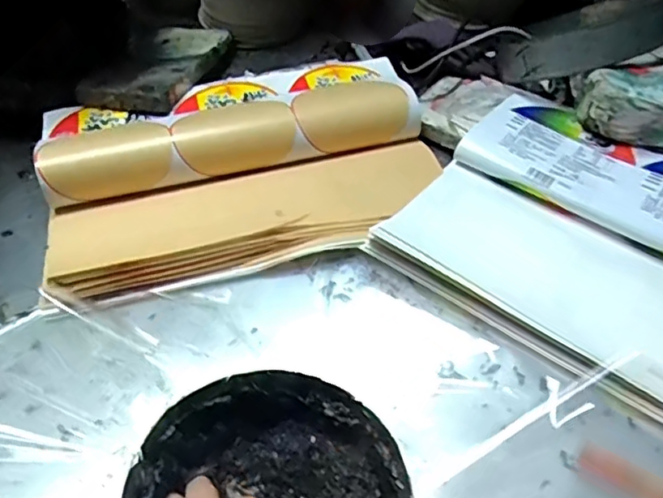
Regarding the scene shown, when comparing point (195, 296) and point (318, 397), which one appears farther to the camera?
point (195, 296)

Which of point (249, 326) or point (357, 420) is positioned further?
point (249, 326)

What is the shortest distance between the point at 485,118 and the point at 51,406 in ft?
1.75

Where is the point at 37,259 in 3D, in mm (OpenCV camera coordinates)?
(-281, 10, 574)

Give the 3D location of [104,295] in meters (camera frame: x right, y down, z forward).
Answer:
(-0.194, 0.040, 0.514)

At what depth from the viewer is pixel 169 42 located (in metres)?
0.78

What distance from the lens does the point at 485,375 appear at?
487 mm

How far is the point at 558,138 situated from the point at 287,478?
472mm

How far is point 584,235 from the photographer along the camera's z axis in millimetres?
608

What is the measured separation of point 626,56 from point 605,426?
0.41m

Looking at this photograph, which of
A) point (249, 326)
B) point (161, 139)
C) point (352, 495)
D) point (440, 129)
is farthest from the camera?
point (440, 129)

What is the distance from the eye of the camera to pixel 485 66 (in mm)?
765

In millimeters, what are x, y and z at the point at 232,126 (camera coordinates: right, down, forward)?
(-103, -127, 620)

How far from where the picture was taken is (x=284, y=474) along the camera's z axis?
0.42 m

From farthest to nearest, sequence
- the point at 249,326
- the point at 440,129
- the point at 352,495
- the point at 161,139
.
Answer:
the point at 440,129, the point at 161,139, the point at 249,326, the point at 352,495

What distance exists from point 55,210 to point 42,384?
0.21 m

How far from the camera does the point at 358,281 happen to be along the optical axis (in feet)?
1.83

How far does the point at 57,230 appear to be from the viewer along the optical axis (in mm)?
597

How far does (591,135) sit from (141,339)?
1.699ft

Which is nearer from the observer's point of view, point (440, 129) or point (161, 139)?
point (161, 139)

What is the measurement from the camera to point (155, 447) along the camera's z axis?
1.316ft

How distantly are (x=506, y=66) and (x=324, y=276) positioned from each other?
370 millimetres

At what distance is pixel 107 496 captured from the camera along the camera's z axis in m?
0.42
